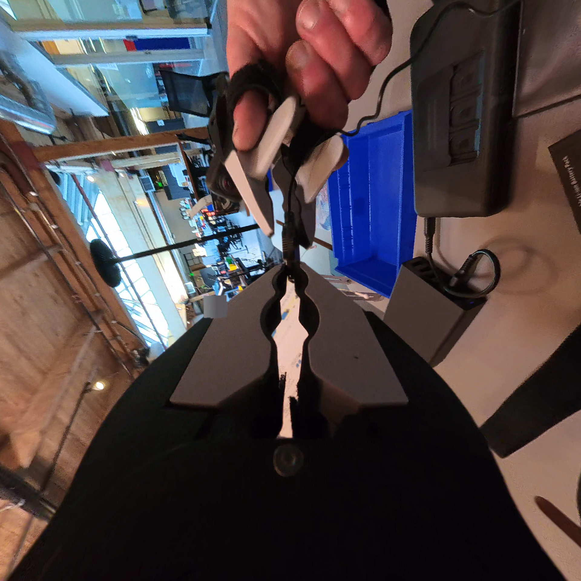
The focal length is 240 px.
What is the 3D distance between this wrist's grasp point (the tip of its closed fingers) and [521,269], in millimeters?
161

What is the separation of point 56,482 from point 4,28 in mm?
5280

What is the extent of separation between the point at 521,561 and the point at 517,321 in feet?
0.635

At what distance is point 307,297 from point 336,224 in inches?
19.69

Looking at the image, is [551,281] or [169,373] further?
[551,281]

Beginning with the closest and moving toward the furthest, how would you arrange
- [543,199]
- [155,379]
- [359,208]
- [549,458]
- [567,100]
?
[155,379]
[567,100]
[543,199]
[549,458]
[359,208]

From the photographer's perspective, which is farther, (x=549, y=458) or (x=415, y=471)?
(x=549, y=458)

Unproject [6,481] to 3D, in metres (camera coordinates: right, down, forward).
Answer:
(-2.027, 1.363, 1.742)

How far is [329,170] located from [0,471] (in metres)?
2.911

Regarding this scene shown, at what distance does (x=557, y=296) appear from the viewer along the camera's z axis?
0.155m

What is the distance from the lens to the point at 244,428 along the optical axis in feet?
0.231

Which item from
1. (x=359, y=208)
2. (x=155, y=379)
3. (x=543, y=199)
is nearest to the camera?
(x=155, y=379)

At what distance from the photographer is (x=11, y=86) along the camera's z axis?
3.521m

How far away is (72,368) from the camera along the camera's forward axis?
10.380 feet

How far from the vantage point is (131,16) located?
333.5cm

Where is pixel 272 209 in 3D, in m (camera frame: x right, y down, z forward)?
(-0.011, -0.051, 0.154)

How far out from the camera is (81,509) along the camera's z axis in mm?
46

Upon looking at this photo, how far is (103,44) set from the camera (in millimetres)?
4074

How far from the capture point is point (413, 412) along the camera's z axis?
0.061 m

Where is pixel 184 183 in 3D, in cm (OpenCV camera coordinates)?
(-206.7, -209.1, 476.5)

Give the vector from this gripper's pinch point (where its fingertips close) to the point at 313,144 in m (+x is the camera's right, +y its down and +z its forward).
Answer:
(0.016, -0.090, 0.025)

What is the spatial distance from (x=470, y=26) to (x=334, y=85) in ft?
0.254

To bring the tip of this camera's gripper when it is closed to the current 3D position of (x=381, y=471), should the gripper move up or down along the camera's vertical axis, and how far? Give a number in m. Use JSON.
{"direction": "down", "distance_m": 0.051}

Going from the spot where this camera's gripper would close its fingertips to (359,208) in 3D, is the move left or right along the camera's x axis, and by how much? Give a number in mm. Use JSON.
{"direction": "right", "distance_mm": 160}

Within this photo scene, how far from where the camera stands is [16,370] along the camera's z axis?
105.54 inches

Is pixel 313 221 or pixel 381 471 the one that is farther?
pixel 313 221

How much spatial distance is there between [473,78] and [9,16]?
5497 millimetres
